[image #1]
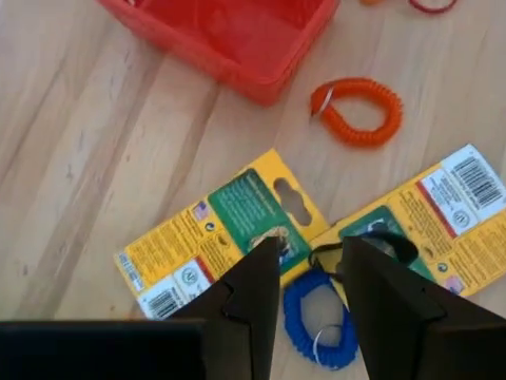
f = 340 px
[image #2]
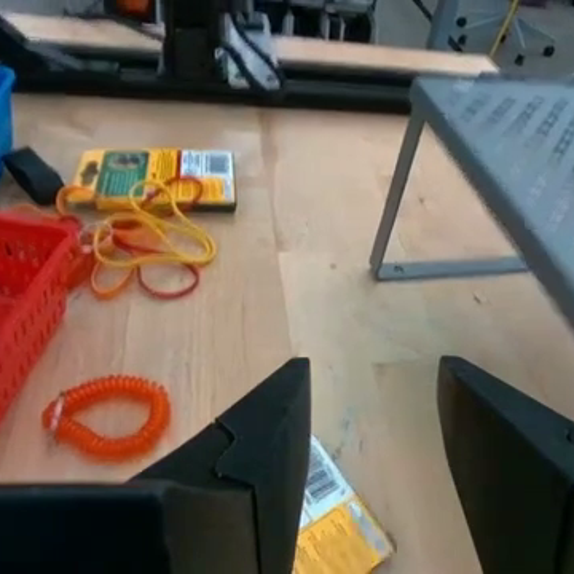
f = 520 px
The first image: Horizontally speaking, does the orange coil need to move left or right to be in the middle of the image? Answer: left
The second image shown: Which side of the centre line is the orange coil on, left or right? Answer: left
